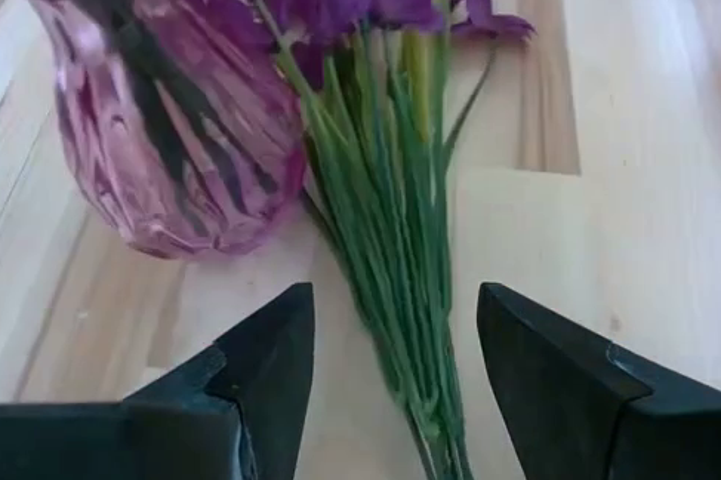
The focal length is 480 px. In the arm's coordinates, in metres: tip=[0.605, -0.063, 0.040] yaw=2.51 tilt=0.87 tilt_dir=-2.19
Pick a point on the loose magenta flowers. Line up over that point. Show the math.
Loose magenta flowers: at (384, 234)
Going straight down, the gripper lands at: (391, 343)
Offset right in the picture ≈ -0.001 m
Offset up in the picture ≈ 0.032 m
Picture right, in the arm's axes = (cos(yaw), sin(yaw)) = (cos(2.51), sin(2.51)) = (-0.807, 0.590)
Picture up, in the arm's axes = (-sin(yaw), cos(yaw)) = (-0.590, -0.807)
Move = offset right * picture right + offset up * picture up = -0.001 * (-0.807, 0.590) + 0.032 * (-0.590, -0.807) = (-0.018, -0.026) m
Goal = tip + move = (0.605, -0.063) + (-0.018, -0.026) = (0.587, -0.089) m
Length of the move = sqrt((-0.018)^2 + (-0.026)^2) = 0.032 m
Already lined up (within 0.02 m)? 0.032 >= 0.02, so no
